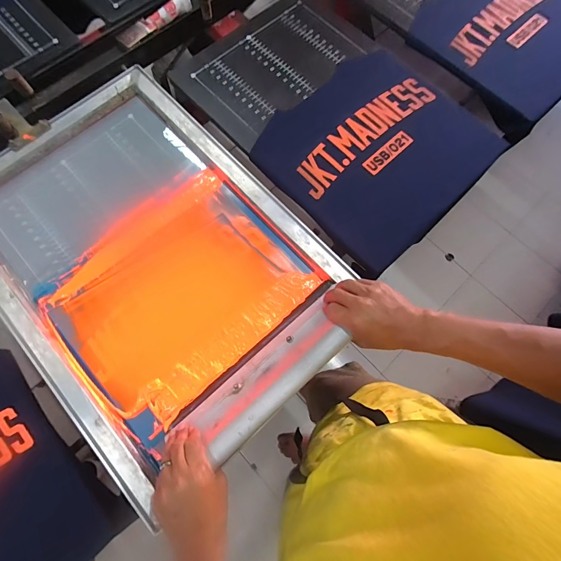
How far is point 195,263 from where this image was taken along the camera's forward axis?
0.562m

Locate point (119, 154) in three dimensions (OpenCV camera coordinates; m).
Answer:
(-0.315, -0.244, 0.601)

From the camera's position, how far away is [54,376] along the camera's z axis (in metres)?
0.473

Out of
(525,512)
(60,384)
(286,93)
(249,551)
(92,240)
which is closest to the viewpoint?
(525,512)

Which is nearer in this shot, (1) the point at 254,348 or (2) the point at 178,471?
(2) the point at 178,471

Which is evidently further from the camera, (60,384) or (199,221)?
(199,221)

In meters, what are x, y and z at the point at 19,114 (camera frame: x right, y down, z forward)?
(-0.479, -0.304, 0.550)

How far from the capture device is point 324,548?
0.315 m

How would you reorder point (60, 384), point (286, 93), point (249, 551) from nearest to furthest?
point (60, 384), point (286, 93), point (249, 551)

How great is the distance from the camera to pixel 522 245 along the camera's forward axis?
4.847 ft

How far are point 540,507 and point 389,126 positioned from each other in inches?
24.85

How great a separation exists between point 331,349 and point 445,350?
138mm

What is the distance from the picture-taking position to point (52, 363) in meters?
0.475

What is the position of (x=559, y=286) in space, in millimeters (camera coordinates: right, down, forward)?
(1158, 22, 1457)

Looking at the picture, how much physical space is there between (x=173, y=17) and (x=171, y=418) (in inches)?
31.44

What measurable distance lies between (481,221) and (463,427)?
1.332 meters

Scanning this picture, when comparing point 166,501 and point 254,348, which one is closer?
point 166,501

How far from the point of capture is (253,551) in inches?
44.11

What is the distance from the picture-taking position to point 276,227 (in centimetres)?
57.2

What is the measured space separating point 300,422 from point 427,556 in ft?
3.462

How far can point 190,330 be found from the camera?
53.2 centimetres

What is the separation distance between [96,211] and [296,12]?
0.618 metres

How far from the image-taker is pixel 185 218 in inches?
22.78
